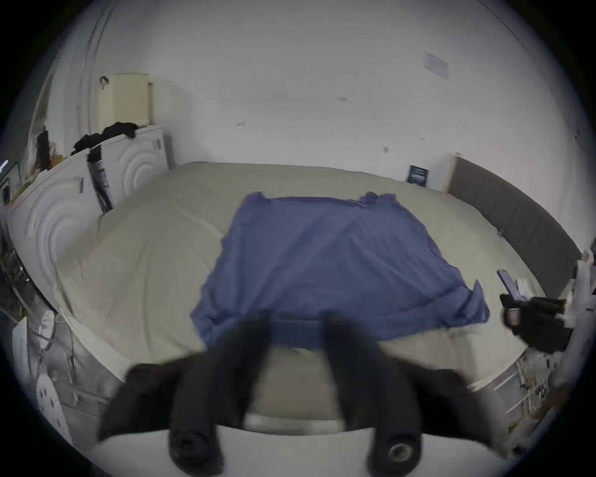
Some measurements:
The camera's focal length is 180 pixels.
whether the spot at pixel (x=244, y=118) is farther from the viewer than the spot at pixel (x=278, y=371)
yes
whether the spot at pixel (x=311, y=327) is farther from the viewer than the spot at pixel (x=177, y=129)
no
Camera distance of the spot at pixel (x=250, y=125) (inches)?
38.1 inches
